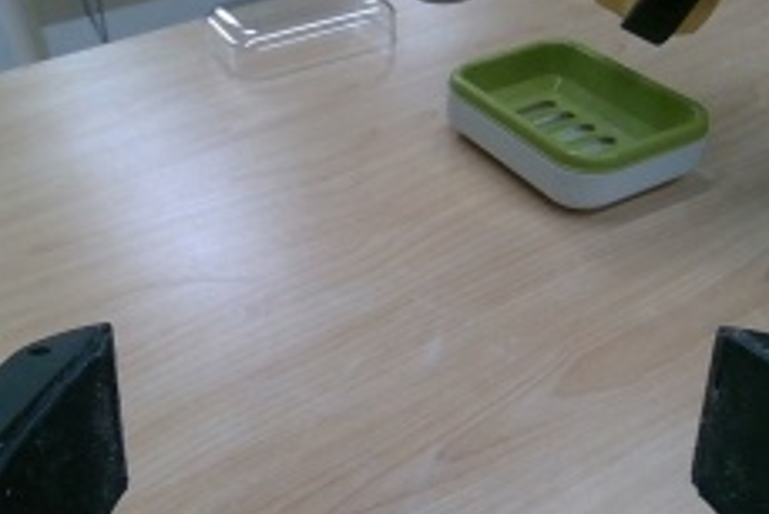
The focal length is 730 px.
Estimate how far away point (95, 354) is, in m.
0.09
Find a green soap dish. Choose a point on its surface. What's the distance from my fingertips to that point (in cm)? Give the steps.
Where the fingertips would meet: pixel (401, 366), depth ≈ 11.2 cm
Green soap dish: pixel (619, 115), depth ≈ 41.6 cm
Ahead = object depth − fingertip depth = 41.6 − 11.2 = 30.4 cm
Right of the fingertips ≈ 15.2 cm
Down from the fingertips ≈ -13.8 cm
Total distance = √(ahead² + right² + down²) = √(30.4² + 15.2² + (-13.8)²) = 36.7 cm
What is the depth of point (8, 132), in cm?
48.5
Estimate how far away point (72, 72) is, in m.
0.54
